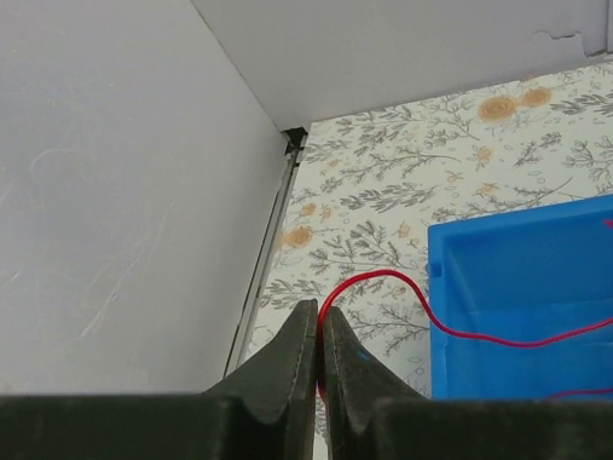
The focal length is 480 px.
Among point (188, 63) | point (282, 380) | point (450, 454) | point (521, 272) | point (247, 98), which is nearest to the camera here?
point (450, 454)

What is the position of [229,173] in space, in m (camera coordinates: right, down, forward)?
(-0.091, -0.066, 0.568)

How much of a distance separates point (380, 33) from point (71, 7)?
302mm

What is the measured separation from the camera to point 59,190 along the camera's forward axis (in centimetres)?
37.3

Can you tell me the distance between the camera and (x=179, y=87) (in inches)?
19.89

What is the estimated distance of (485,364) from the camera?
355 millimetres

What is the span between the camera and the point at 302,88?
0.611 metres

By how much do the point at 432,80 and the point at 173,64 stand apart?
0.955ft

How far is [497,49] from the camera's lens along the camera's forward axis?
51.3 centimetres

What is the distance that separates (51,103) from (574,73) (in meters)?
0.497

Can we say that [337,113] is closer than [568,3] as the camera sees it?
No

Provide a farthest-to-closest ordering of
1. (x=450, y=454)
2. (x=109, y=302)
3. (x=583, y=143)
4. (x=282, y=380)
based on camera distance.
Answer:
(x=583, y=143) > (x=109, y=302) > (x=282, y=380) > (x=450, y=454)

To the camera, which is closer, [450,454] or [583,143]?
[450,454]

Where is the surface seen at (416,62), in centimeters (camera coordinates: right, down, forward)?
(12.6, -19.1, 54.7)

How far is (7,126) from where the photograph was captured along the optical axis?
0.343 meters

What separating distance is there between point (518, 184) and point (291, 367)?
16.28 inches

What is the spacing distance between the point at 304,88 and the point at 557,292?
398 millimetres

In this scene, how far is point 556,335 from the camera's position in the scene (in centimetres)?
34.4

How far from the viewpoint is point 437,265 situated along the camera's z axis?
302 mm

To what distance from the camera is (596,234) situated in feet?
0.938

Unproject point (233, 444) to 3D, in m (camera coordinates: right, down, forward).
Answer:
(-0.005, 0.015, 0.032)

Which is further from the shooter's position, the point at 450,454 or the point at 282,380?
the point at 282,380

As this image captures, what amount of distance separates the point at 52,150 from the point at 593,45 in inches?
20.59
